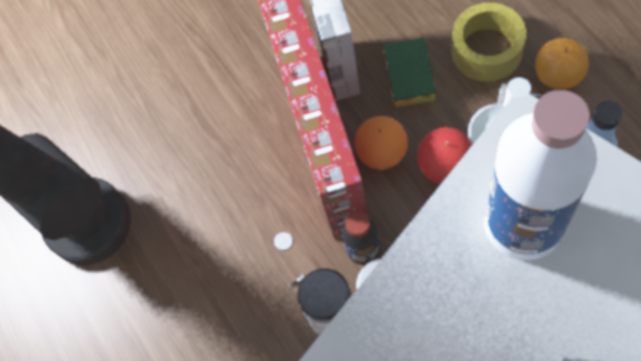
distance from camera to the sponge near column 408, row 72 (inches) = 47.4
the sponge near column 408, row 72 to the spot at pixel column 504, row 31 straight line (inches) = 6.4
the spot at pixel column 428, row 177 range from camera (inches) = 44.5
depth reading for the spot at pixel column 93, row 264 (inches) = 46.3
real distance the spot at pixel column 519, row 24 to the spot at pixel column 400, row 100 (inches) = 8.0
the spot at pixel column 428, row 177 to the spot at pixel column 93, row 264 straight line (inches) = 19.5
